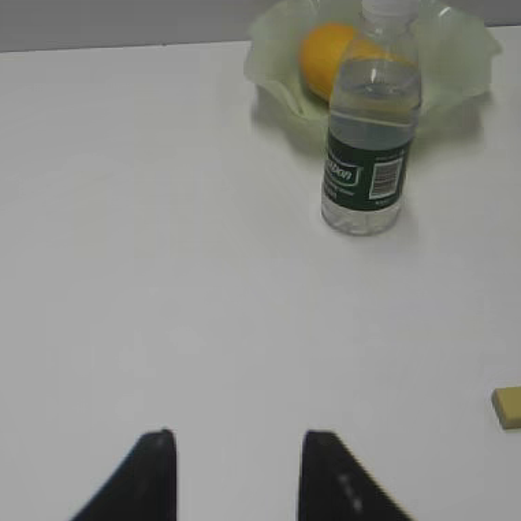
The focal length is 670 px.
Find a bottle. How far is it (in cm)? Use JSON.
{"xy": [378, 85], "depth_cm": 41.8}
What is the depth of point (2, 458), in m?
0.385
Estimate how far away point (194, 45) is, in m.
0.682
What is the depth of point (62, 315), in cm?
45.4
